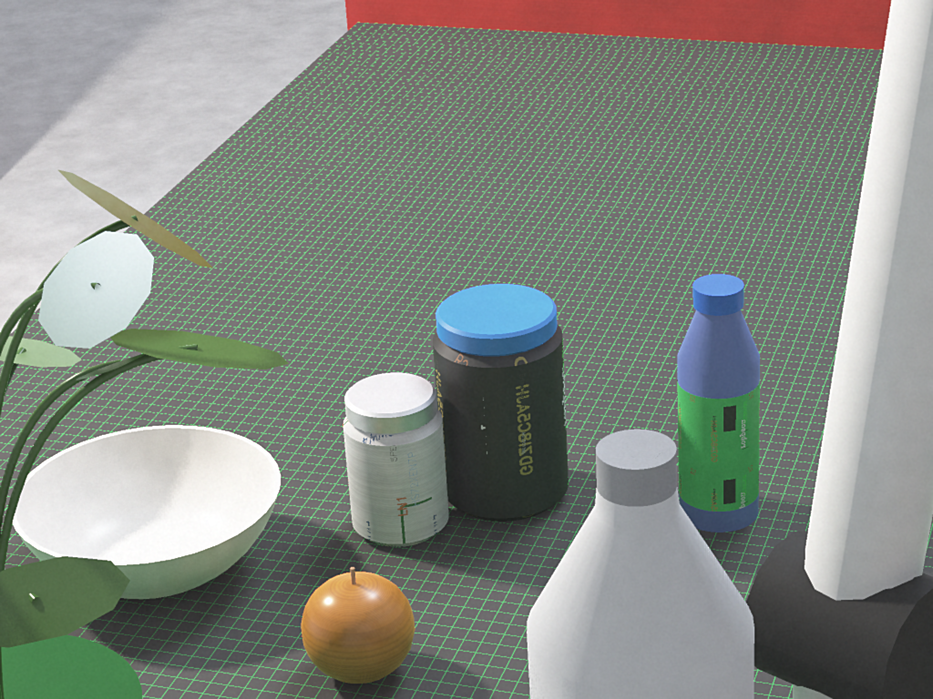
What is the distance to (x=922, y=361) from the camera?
95.9cm

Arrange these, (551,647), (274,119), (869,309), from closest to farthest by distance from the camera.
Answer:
1. (551,647)
2. (869,309)
3. (274,119)

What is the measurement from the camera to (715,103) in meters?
1.973

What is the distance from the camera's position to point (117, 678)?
100.5cm

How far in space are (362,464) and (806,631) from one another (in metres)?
0.373

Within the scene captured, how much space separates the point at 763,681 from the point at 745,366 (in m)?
0.196

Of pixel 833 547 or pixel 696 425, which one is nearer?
pixel 833 547

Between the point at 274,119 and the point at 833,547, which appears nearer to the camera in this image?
the point at 833,547

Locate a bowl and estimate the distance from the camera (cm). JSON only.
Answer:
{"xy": [151, 504], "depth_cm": 135.8}

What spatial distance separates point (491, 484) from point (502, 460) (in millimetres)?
19

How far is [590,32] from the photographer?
2.165 metres

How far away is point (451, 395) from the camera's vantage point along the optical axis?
4.286ft

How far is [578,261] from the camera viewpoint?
1.679m

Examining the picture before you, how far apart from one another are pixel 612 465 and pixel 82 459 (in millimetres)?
643

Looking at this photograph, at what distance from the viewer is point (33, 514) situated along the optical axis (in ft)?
4.287

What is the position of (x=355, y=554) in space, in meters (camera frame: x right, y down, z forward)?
(-0.068, 0.127, 1.314)

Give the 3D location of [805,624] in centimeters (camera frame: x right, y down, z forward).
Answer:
(16.0, 13.0, 100.2)

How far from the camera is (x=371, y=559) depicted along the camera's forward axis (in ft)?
4.293
